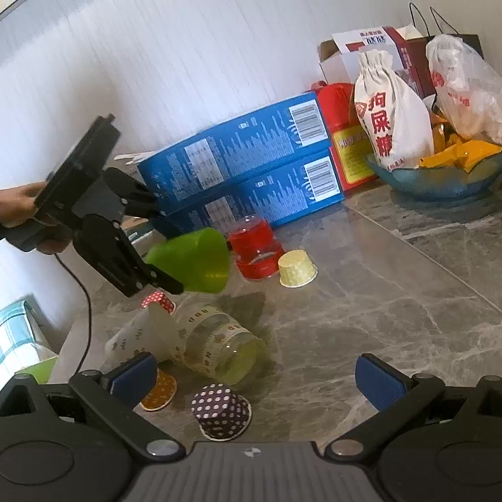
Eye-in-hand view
Prompt: How far should the green cup near x=196, y=259 move left/right, up/down and forward/back, in the camera's frame, to reach where the red cup near x=256, y=248 is? Use cm.
Response: 6.2 centimetres to the right, 2.1 centimetres up and 8.3 centimetres forward

Prompt: Does the red cup near x=256, y=248 come in wider than 4 centimetres?
Response: yes

